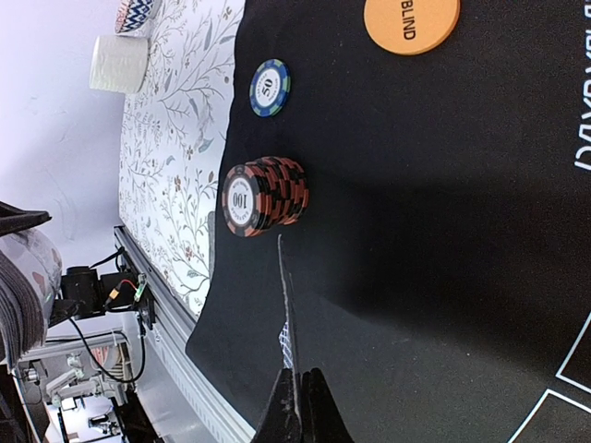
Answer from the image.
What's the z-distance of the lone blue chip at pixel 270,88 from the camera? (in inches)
I'd estimate 7.5 inches.

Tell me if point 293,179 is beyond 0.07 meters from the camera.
yes

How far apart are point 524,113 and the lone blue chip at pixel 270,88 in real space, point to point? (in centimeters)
Around 15.0 centimeters, point to point.

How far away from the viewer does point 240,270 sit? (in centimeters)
Depth: 23.4 centimeters.

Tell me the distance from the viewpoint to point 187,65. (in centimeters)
Looks like 29.6 centimeters.

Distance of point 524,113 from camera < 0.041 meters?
no

